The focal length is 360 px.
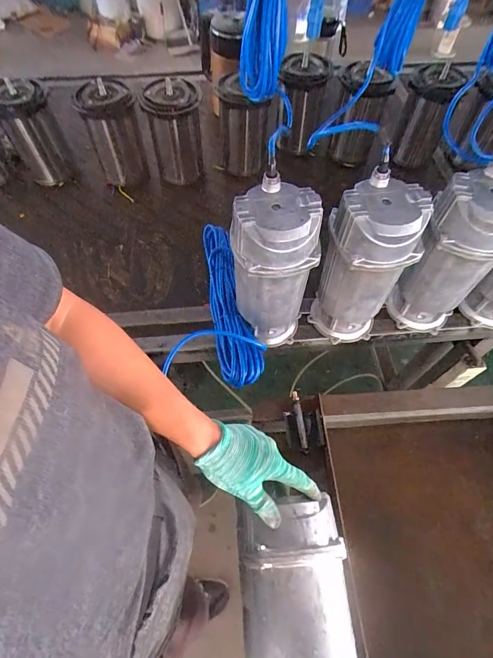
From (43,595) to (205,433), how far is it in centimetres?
23.5

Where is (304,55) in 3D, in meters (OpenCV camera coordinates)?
(0.140, -0.666, 0.882)

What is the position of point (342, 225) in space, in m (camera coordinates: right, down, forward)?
(0.139, -0.149, 0.520)

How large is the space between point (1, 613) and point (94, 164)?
0.993 metres

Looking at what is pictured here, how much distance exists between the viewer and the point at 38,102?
0.862m

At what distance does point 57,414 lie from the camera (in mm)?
254

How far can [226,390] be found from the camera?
54.09 inches

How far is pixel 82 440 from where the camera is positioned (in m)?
0.283

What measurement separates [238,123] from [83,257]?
525mm

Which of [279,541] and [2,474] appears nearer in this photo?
[2,474]

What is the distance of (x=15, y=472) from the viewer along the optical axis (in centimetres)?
21.5

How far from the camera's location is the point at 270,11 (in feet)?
1.947

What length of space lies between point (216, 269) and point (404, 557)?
2.401 feet

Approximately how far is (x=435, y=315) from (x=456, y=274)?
14.9cm

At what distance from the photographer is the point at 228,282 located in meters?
0.782

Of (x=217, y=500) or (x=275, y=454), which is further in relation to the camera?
(x=217, y=500)

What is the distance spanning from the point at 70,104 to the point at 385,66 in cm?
72.0

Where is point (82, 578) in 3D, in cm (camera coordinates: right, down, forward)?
(-11.6, 17.6, 25.5)

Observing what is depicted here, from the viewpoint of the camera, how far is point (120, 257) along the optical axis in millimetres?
863

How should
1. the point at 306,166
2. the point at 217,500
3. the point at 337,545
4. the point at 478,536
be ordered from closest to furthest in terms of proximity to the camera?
the point at 337,545
the point at 478,536
the point at 306,166
the point at 217,500

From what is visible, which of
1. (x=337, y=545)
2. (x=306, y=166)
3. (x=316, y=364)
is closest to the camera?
(x=337, y=545)

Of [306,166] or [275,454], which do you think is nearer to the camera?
[275,454]

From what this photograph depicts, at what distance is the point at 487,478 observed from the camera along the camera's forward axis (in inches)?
28.37
